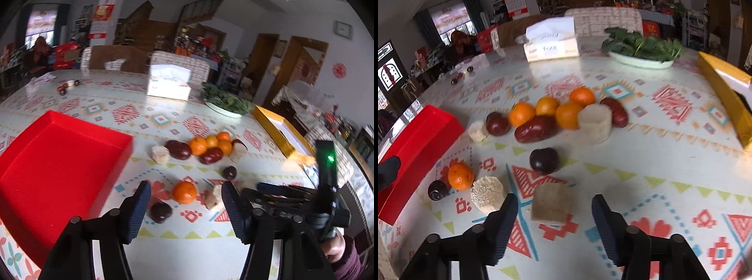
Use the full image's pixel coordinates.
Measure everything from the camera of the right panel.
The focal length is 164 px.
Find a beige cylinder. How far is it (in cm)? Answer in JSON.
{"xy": [595, 122], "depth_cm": 15.0}
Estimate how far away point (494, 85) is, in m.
0.343
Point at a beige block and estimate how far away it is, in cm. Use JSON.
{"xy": [551, 205], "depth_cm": 11.8}
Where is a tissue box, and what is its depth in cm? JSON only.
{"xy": [551, 45], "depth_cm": 33.1}
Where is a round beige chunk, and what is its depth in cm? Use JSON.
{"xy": [487, 194], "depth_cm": 13.5}
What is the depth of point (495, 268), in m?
0.111
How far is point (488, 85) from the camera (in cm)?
35.6
